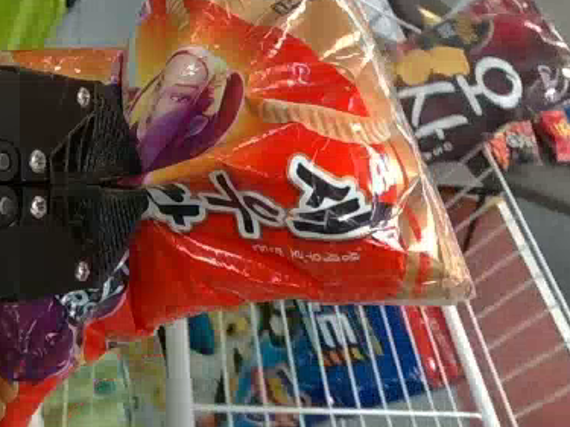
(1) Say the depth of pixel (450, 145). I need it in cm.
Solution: In camera coordinates, pixel (450, 145) has a depth of 48.2 cm.
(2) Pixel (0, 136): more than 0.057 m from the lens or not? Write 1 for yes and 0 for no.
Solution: 1
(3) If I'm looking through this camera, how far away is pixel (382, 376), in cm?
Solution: The estimated depth of pixel (382, 376) from the camera is 47.9 cm.
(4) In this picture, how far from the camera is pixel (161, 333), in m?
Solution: The camera is separated from pixel (161, 333) by 0.578 m.
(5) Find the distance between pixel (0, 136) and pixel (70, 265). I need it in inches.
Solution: Between pixel (0, 136) and pixel (70, 265), the distance is 1.5 in.
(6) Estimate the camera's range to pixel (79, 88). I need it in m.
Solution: Pixel (79, 88) is at a depth of 0.148 m.
